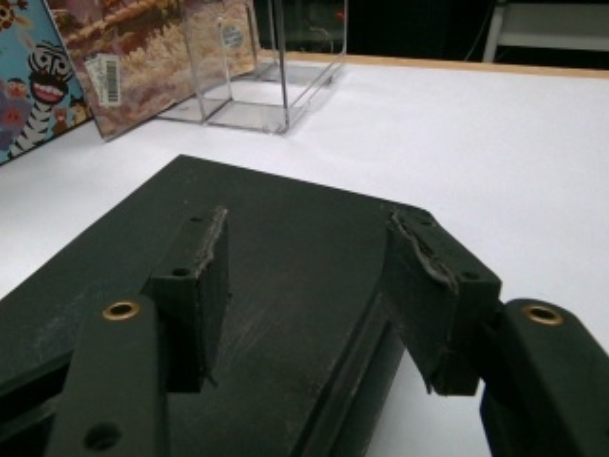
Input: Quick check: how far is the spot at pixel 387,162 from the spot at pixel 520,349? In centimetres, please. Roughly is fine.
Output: My estimate is 24cm.
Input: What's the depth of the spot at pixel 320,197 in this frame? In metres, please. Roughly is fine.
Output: Roughly 0.20m from the viewpoint.
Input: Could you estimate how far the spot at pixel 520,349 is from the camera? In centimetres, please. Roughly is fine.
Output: 6cm, roughly.
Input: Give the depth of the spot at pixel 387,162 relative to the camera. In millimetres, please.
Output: Its depth is about 289mm.
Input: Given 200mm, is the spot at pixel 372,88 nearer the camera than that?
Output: nope
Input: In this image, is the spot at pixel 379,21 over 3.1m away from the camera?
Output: nope
